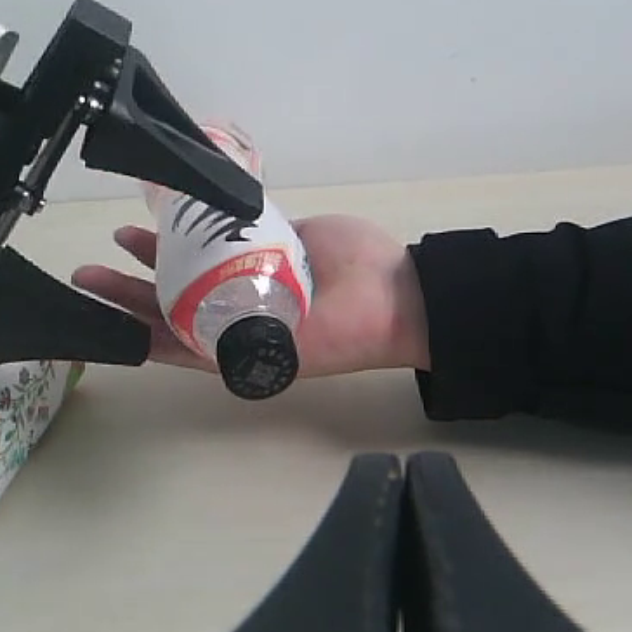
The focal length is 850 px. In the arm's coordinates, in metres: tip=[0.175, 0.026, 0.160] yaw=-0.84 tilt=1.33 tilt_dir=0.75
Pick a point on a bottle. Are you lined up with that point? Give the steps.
Bottle: pixel (231, 266)
Going straight down, the gripper lands: below the image
Gap right in the image ≈ -0.063 m
Gap up in the image ≈ 0.176 m
Image right, in the arm's axes = (cos(yaw), sin(yaw)) = (cos(-0.84), sin(-0.84)) = (0.667, -0.745)
Image up, in the arm's axes = (-sin(yaw), cos(yaw)) = (0.745, 0.667)
Move = gap right × image right + gap up × image up = -0.063 × (0.667, -0.745) + 0.176 × (0.745, 0.667) = (0.089, 0.164) m
Target = tip + move = (0.175, 0.026) + (0.089, 0.164) = (0.264, 0.190) m
Length of the move = √(0.089² + 0.164²) = 0.187 m
Lined up (within 0.02 m)? 0.187 ≥ 0.02, so no
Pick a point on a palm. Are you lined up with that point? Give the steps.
Palm: pixel (351, 294)
Going straight down, the gripper lands: below the image
Gap right in the image ≈ -0.026 m
Gap up in the image ≈ 0.223 m
Image right, in the arm's axes = (cos(yaw), sin(yaw)) = (cos(-0.84), sin(-0.84)) = (0.667, -0.745)
Image up, in the arm's axes = (-sin(yaw), cos(yaw)) = (0.745, 0.667)
Move = gap right × image right + gap up × image up = -0.026 × (0.667, -0.745) + 0.223 × (0.745, 0.667) = (0.149, 0.168) m
Target = tip + move = (0.175, 0.026) + (0.149, 0.168) = (0.324, 0.194) m
Length of the move = √(0.149² + 0.168²) = 0.225 m
Lined up (within 0.02 m)? 0.225 ≥ 0.02, so no
